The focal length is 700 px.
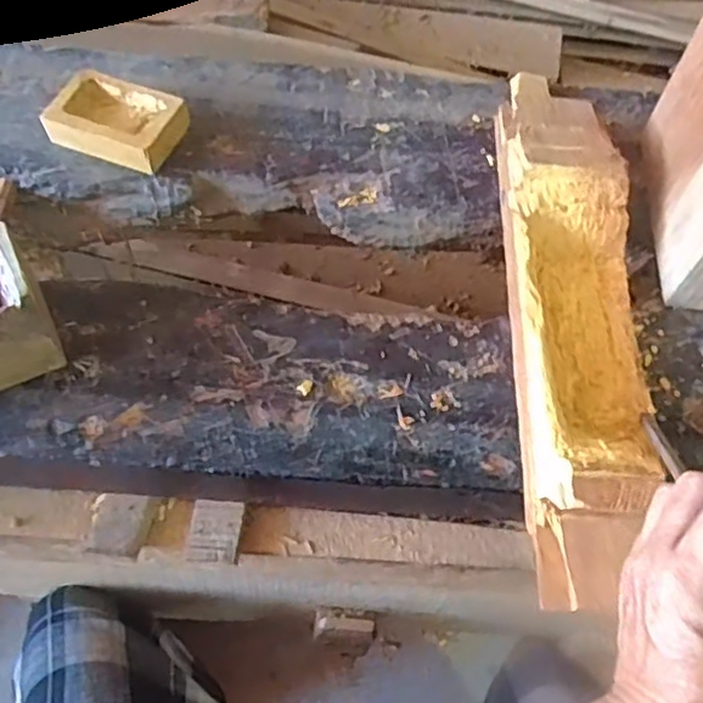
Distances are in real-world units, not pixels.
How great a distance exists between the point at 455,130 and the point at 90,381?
0.368 metres

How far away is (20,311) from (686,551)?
37.9cm

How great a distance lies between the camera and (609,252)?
525 millimetres

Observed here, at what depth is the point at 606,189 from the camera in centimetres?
52.8

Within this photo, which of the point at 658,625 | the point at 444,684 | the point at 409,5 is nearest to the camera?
the point at 658,625

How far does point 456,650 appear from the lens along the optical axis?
3.339ft

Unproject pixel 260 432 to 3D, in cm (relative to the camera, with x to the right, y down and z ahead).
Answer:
(-5.8, 5.2, 45.2)

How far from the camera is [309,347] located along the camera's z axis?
487mm

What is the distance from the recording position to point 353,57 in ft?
3.288

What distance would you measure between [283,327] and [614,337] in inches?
9.12

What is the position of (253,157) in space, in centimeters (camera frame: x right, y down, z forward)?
(-8.1, -16.0, 58.0)

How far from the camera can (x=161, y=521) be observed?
48.5 centimetres

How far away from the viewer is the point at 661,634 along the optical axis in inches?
11.69

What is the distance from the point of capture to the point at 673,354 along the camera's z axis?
504 millimetres

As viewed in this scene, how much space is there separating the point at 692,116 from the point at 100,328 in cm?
45.5

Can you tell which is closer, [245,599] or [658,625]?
[658,625]

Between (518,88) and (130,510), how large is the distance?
475 millimetres

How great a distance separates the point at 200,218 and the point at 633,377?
363 mm

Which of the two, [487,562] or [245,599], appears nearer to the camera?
[487,562]

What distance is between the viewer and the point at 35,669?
522 millimetres

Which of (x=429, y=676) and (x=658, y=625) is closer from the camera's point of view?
(x=658, y=625)

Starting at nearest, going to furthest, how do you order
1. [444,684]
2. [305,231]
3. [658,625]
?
[658,625] < [305,231] < [444,684]

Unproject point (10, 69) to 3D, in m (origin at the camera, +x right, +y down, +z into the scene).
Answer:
(-0.301, -0.248, 0.619)
